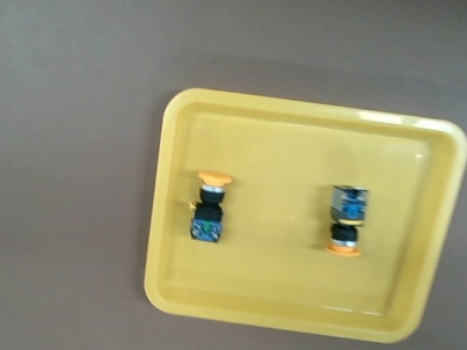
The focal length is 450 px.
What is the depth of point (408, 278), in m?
0.531
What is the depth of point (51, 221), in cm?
55.7
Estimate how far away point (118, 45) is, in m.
0.503
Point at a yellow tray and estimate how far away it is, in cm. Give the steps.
Position in the image: (281, 277)
Edge pixels: (153, 197), (446, 235)
Apparent span = √((446 - 153)² + (235 - 197)²) = 295 px
Physical span ≈ 33.5 cm
Distance from the camera = focal length · physical span / apparent span = 450 · 33.5 / 295 = 51.1 cm
